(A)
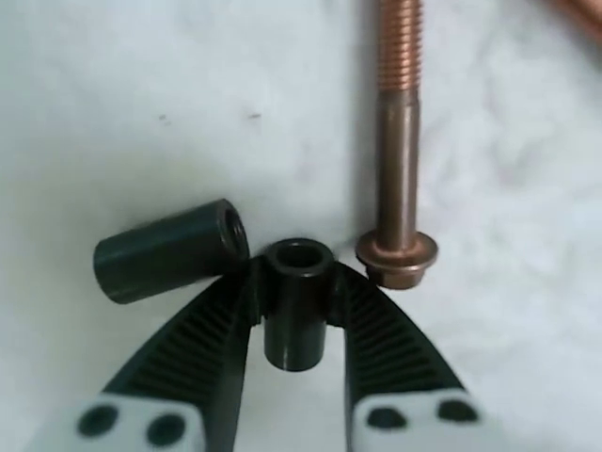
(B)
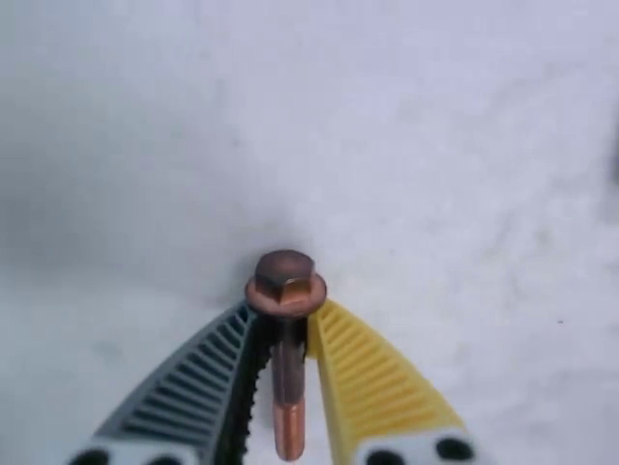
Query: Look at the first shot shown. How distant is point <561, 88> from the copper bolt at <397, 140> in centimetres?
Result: Around 4.4 centimeters, point to point.
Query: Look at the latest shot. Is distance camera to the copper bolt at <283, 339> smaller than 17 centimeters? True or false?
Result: true
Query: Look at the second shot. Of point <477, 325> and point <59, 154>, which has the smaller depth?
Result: That would be point <59, 154>.
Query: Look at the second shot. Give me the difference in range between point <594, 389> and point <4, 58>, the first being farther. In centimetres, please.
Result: Looks like 4.0 centimeters.
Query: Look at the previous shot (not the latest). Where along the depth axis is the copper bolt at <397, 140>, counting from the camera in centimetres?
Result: 10.5 centimeters or so.
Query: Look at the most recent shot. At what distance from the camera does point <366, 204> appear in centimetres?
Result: Point <366, 204> sits about 11.6 centimeters away.
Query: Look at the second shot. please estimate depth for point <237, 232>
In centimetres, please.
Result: Point <237, 232> sits about 12.0 centimeters away.
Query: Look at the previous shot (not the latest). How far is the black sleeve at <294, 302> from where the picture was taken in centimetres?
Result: That's 11.8 centimeters.
